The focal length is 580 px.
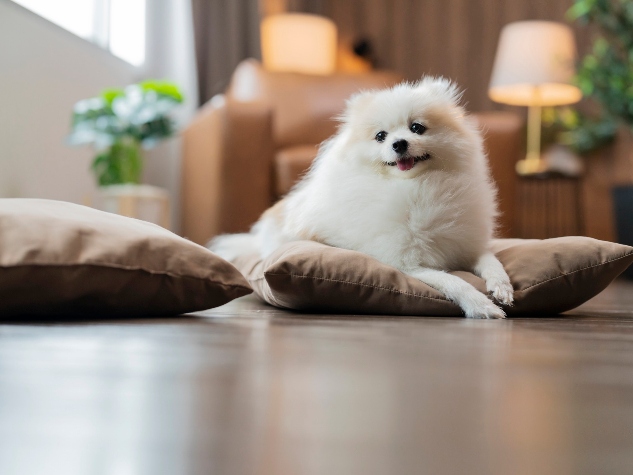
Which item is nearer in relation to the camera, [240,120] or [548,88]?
[240,120]

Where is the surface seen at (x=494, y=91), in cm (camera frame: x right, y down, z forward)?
(117, -96, 379)

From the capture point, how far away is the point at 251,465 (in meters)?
0.37

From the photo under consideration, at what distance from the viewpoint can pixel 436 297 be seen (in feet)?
3.58

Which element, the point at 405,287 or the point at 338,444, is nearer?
the point at 338,444

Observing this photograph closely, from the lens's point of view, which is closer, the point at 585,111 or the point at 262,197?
the point at 262,197

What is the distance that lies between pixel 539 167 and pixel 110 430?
394 cm

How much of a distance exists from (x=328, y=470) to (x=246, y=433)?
8 cm

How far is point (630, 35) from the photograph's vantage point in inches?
147

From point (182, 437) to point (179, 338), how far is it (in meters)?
0.40

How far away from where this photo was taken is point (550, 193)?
4441 mm

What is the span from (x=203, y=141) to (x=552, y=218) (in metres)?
2.85

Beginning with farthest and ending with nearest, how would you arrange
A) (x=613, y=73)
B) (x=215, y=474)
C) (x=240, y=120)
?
1. (x=613, y=73)
2. (x=240, y=120)
3. (x=215, y=474)

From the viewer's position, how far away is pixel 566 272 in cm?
114

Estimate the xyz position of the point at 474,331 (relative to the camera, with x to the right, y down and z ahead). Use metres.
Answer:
(0.24, 0.15, 0.89)

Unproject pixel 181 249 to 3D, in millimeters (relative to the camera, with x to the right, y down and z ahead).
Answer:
(-239, 20, 1030)

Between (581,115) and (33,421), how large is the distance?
14.5ft

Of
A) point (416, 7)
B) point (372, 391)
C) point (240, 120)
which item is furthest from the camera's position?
point (416, 7)

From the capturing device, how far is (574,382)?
561 millimetres

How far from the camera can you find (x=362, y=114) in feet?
4.20

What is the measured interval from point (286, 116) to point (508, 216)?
1.42m

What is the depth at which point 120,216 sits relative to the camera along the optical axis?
43.5 inches

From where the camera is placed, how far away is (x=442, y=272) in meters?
1.14
